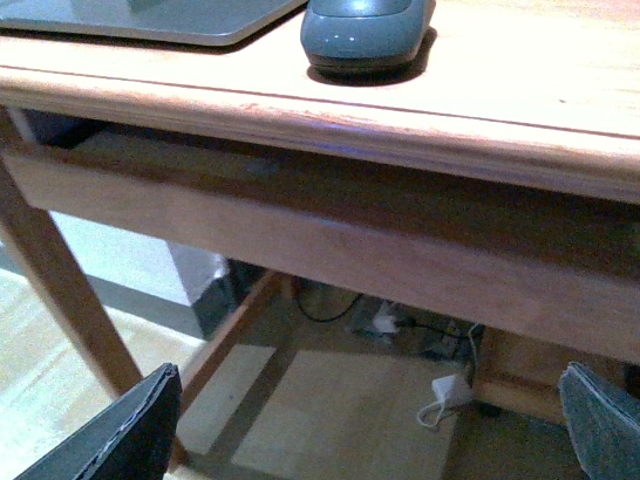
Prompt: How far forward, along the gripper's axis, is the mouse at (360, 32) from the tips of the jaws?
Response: About 0.162 meters.

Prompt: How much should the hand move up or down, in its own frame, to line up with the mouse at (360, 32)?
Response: 0.061 meters up.

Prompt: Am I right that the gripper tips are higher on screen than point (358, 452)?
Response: Yep.

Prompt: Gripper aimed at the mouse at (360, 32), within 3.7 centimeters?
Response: nope

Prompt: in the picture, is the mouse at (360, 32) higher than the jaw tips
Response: Yep.

